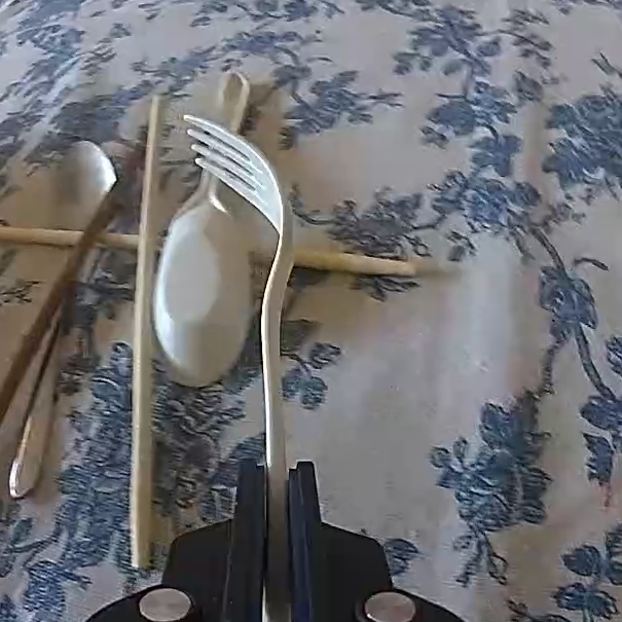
**Question:** Which way does the white spoon @ (202, 294) slide in the picture if it's pulled away from the metal spoon @ (86, 173), left or right?
**Answer:** right

**Question:** Would it be a mistake to describe the white spoon @ (202, 294) as being to the right of the metal spoon @ (86, 173) in this photo?
**Answer:** no

